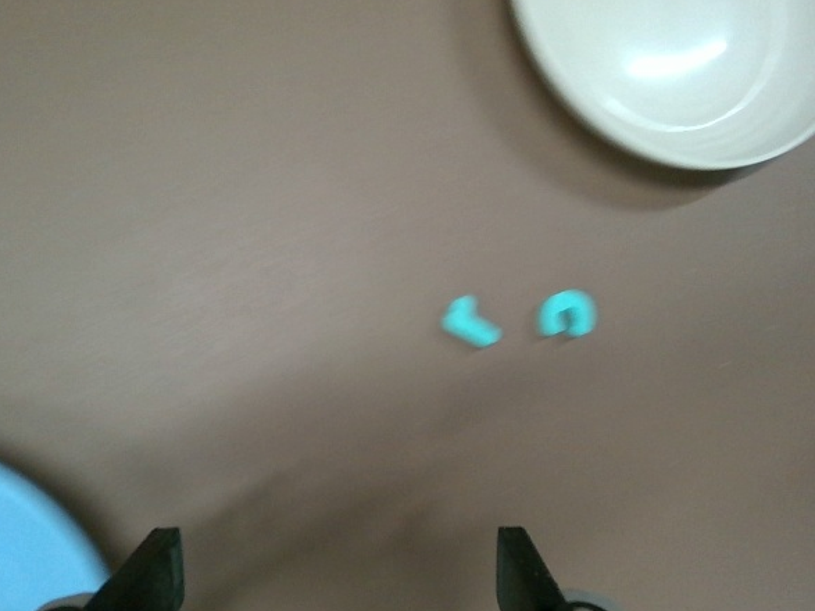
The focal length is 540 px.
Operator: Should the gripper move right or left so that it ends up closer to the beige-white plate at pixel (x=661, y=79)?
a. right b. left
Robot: a. right
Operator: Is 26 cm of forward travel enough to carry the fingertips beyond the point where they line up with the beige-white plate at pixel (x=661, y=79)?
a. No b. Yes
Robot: b. Yes
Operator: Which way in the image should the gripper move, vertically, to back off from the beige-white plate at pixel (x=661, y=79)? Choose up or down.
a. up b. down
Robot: b. down
